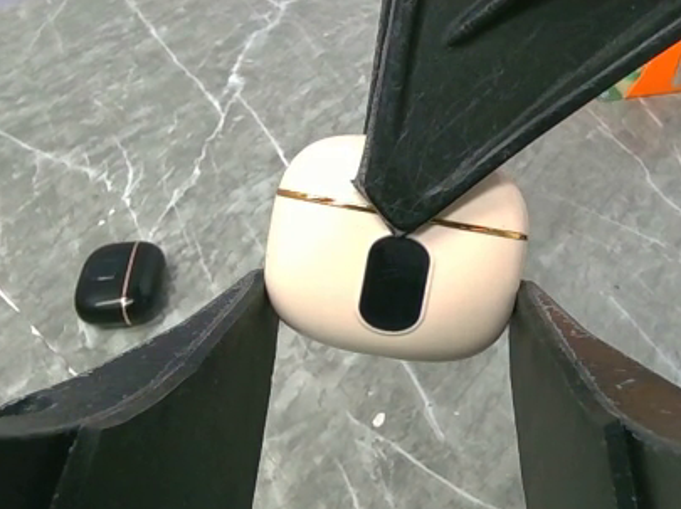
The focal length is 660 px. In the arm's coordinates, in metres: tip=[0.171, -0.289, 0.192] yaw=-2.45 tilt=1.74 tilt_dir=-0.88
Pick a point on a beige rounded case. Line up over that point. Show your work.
Beige rounded case: at (392, 249)
Spot straight below the gripper: (397, 293)
Offset right in the image ≈ -0.001 m
Offset up in the image ≈ -0.011 m, after correcting for the viewing angle (in raw pixels, the point is above the landing spot)
Image right, in the arm's axes = (cos(yaw), sin(yaw)) = (cos(-2.45), sin(-2.45)) = (-0.770, -0.638)
Image up, in the arm's axes = (-sin(yaw), cos(yaw)) = (0.638, -0.770)
Move = offset right × image right + offset up × image up = -0.001 × (-0.770, -0.638) + (-0.011) × (0.638, -0.770) = (-0.006, 0.009) m
New position = tip + move = (0.171, -0.289) + (-0.006, 0.009) = (0.165, -0.280) m
Distance to move = √((-0.006)² + 0.009²) = 0.011 m
Lined up before the move (within 0.02 m)? 0.011 < 0.02, so yes
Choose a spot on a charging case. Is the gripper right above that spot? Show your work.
Charging case: at (120, 284)
Spot straight below the gripper: (397, 293)
Offset right in the image ≈ -0.152 m
Offset up in the image ≈ 0.138 m
Image right, in the arm's axes = (cos(yaw), sin(yaw)) = (cos(-2.45), sin(-2.45)) = (-0.770, -0.638)
Image up, in the arm's axes = (-sin(yaw), cos(yaw)) = (0.638, -0.770)
Move = offset right × image right + offset up × image up = -0.152 × (-0.770, -0.638) + 0.138 × (0.638, -0.770) = (0.205, -0.009) m
New position = tip + move = (0.171, -0.289) + (0.205, -0.009) = (0.376, -0.298) m
Distance to move = √(0.205² + (-0.009)²) = 0.205 m
Lined up (within 0.02 m)? 0.205 ≥ 0.02, so no
